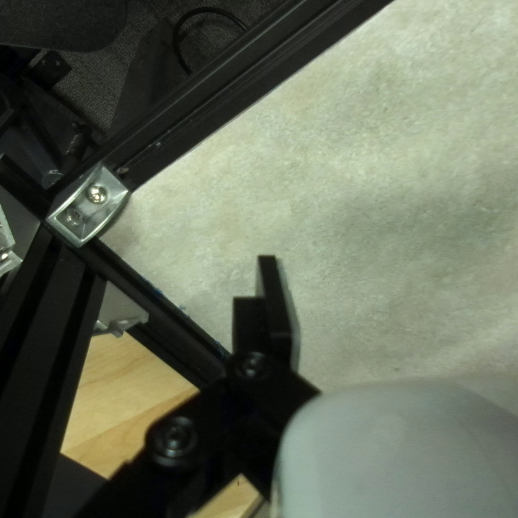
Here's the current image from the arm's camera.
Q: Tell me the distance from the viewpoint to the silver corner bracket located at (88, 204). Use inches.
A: 8.9
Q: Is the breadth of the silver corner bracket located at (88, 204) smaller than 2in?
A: Yes.
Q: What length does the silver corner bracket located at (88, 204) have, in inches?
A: 1.4
